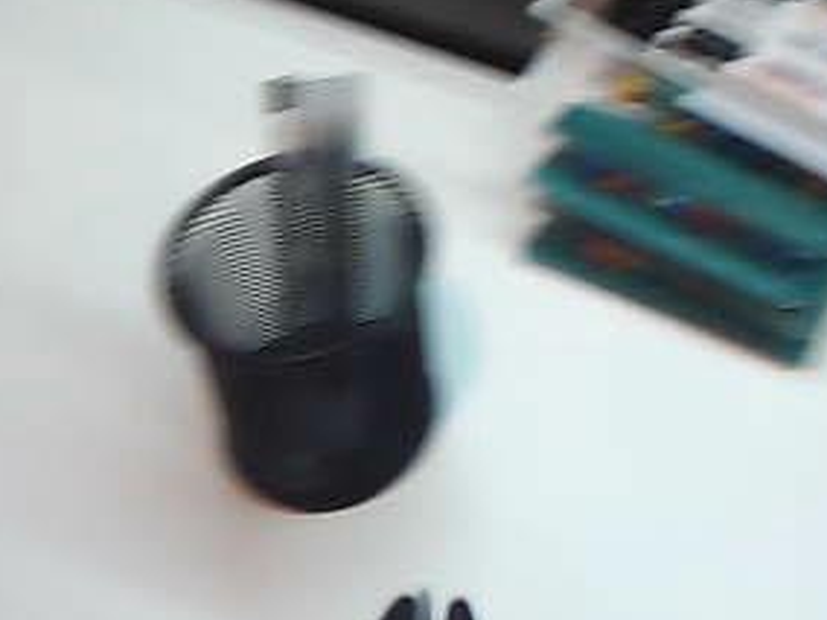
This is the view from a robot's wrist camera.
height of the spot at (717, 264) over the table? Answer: The spot at (717, 264) is 2.7 centimeters above the table.
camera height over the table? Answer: The camera is 44.3 centimeters above the table.
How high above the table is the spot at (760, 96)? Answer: Measured up from the table, the spot at (760, 96) is at 7.0 centimeters.
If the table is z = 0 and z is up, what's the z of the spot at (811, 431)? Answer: Measured up from the table, the spot at (811, 431) is at 0.0 centimeters.
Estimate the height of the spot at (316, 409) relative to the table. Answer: Measured up from the table, the spot at (316, 409) is at 6.0 centimeters.
